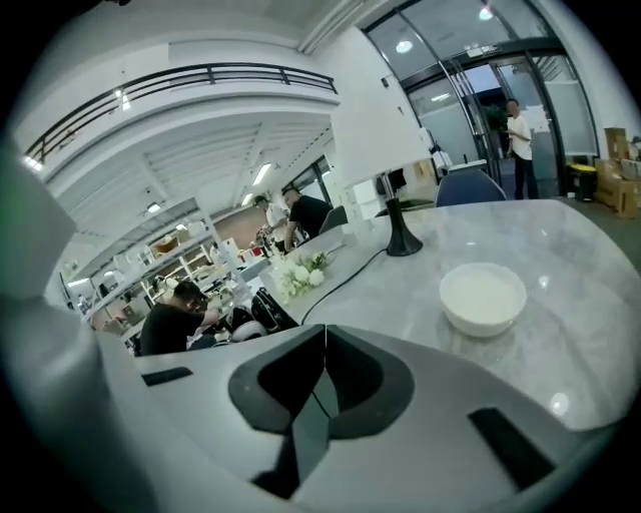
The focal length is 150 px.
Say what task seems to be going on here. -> The gripper seems to be approaching a table with a white bowl and a lamp on it, perhaps to handle one of them.
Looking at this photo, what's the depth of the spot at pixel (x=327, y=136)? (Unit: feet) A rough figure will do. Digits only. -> 11
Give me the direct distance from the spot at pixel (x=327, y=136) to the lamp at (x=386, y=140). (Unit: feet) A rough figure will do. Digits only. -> 14
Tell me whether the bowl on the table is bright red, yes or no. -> No, the bowl is white.
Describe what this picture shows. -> A wrist or gripper camera looks over a pale marble-like table with a white bowl, a lamp with a dark base and white flowers, in a bright workspace with several people in the background.
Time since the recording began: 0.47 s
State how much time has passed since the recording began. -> 0.47 s have passed since the recording began.
